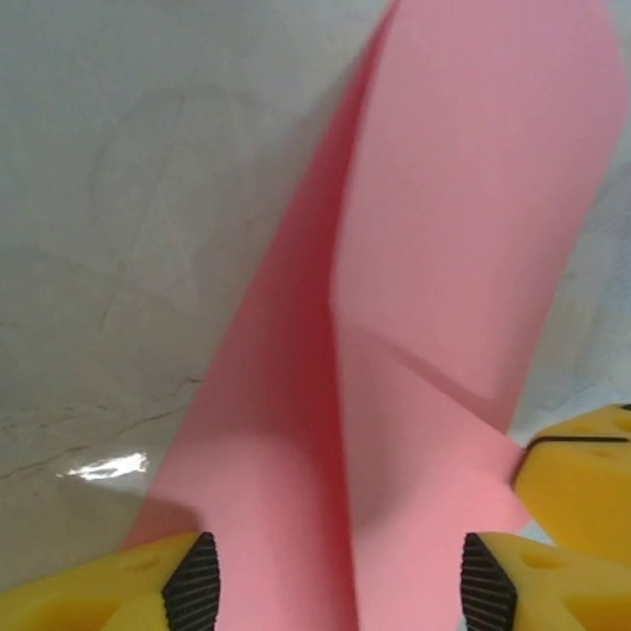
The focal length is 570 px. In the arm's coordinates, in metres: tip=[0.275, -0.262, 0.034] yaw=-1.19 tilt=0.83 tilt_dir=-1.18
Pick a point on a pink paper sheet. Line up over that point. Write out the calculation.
Pink paper sheet: pixel (339, 452)
Where the gripper would land: (271, 513)
Error right in the image ~ 0.017 m
Error up in the image ~ 0.005 m
Image right, in the arm's axes = (cos(yaw), sin(yaw)) = (cos(-1.19), sin(-1.19)) = (0.372, -0.928)
Image up, in the arm's axes = (-sin(yaw), cos(yaw)) = (0.928, 0.372)
Move = error right * image right + error up * image up = 0.017 * (0.372, -0.928) + 0.005 * (0.928, 0.372) = (0.011, -0.014) m
New position = tip + move = (0.275, -0.262) + (0.011, -0.014) = (0.286, -0.276) m
Distance to move = sqrt(0.011**2 + (-0.014)**2) = 0.018 m
Lined up before the move (within 0.02 m)? 0.018 < 0.02, so yes
